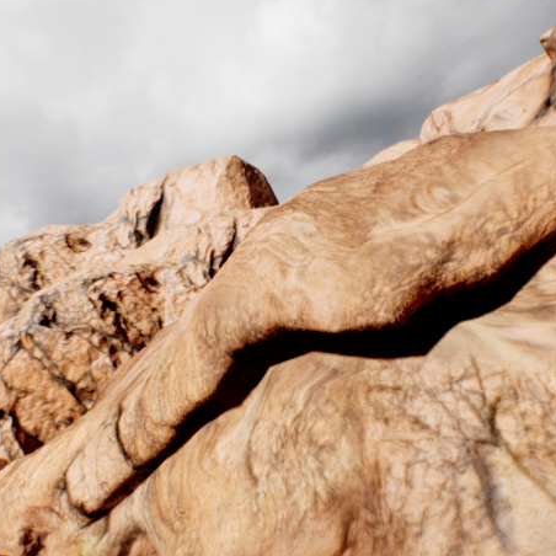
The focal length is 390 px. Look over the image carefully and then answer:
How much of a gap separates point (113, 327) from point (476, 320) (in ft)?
122

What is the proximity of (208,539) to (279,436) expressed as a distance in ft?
9.09

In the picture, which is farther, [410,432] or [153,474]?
[153,474]

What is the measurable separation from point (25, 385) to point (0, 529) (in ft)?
98.5

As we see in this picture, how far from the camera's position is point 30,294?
75.9 meters

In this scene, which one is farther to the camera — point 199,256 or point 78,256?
point 78,256

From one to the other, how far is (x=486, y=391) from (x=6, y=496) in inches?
510

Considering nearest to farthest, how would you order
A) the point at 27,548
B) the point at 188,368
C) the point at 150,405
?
the point at 188,368 < the point at 150,405 < the point at 27,548

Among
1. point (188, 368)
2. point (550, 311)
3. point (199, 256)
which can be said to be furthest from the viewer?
point (199, 256)

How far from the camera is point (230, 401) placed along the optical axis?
8835 mm

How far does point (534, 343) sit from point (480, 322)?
3.47ft

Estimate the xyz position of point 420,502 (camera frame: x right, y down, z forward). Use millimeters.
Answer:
(2178, 3439, 5955)

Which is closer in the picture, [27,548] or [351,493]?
[351,493]

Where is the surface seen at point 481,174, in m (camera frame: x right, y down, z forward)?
(3.78, -1.92, 7.26)

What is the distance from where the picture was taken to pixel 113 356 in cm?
3794

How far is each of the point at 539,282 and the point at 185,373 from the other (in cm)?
721

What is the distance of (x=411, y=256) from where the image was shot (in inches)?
269

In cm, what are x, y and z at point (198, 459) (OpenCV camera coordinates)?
(-170, 390, 844)

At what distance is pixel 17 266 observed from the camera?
77.2 metres

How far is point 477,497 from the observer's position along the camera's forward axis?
5.47 metres

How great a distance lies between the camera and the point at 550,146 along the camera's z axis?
23.0ft

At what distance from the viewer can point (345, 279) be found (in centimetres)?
722

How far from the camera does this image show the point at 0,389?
36413 mm
